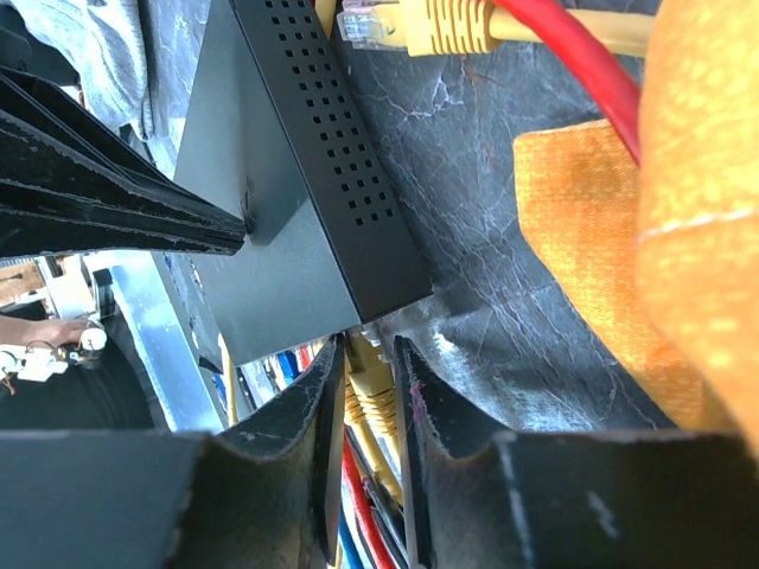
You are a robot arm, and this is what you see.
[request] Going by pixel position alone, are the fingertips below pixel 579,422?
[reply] no
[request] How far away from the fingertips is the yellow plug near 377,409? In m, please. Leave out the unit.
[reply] 0.019
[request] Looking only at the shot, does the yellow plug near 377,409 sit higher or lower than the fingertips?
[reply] lower
